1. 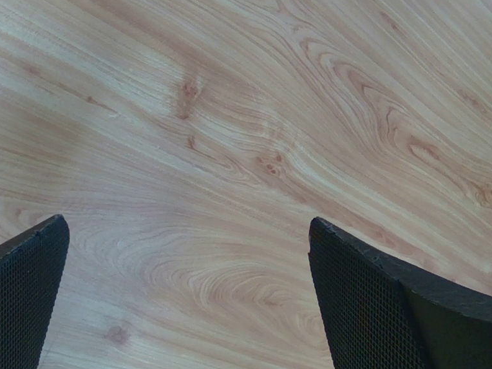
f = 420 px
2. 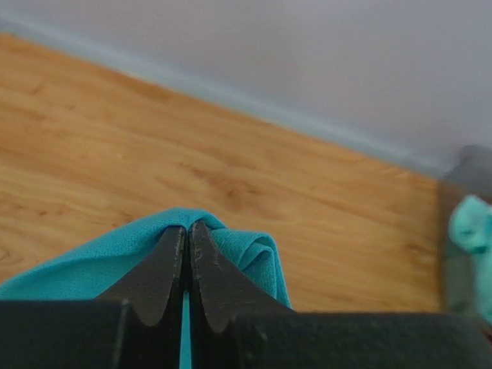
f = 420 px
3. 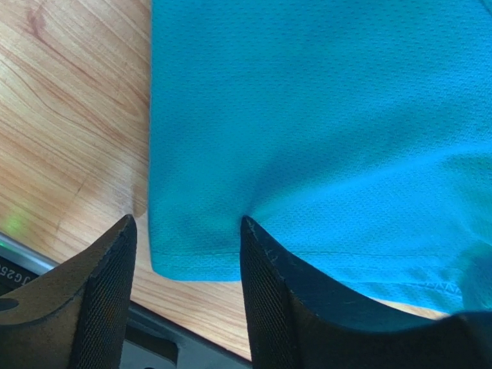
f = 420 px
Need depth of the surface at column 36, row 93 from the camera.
It's about 4.6 inches away.
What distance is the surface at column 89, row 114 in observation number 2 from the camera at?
Looks like 23.7 inches.
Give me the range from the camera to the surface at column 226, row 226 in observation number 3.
Maybe 6.0 inches.
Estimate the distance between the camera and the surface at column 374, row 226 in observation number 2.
The depth is 27.7 inches.
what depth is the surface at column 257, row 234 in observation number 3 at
It's about 4.9 inches away.
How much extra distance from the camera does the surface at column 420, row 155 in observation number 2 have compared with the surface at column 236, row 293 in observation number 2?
The surface at column 420, row 155 in observation number 2 sits 27.3 inches further back.
